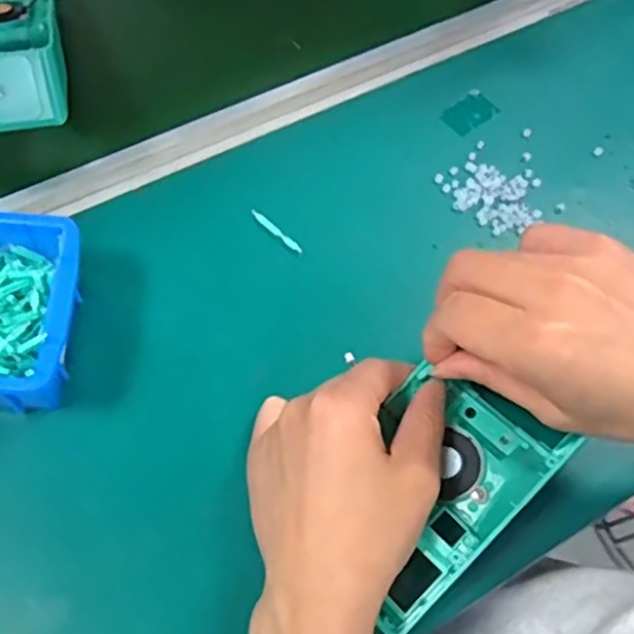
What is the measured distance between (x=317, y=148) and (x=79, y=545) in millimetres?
277

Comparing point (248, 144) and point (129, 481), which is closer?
point (129, 481)

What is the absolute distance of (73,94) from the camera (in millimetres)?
464

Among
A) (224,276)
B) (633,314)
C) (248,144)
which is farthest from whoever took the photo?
(248,144)

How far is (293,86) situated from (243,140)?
0.059m

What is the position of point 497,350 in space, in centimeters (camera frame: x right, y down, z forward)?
(7.3, 1.4, 28.5)

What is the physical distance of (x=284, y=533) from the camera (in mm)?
295

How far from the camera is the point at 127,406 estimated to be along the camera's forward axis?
0.365 m

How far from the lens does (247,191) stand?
1.402 feet

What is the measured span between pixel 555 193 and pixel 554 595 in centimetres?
27.4

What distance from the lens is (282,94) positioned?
470 mm

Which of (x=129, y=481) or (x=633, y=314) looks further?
(x=129, y=481)

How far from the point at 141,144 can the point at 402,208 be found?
0.576ft

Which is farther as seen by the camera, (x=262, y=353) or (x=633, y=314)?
(x=262, y=353)

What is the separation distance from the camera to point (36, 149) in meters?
0.436

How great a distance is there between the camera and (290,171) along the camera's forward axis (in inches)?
17.23

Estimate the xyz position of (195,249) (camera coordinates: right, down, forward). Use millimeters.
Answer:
(-73, -41, 406)

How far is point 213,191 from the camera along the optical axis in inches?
16.71

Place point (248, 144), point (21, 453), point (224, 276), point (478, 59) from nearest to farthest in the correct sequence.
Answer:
point (21, 453) < point (224, 276) < point (248, 144) < point (478, 59)

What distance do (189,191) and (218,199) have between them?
19 mm

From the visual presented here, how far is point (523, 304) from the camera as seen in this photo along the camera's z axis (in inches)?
11.34

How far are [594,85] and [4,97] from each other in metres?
0.397

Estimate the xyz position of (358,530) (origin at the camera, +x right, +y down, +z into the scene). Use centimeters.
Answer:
(1.7, 8.9, 28.7)
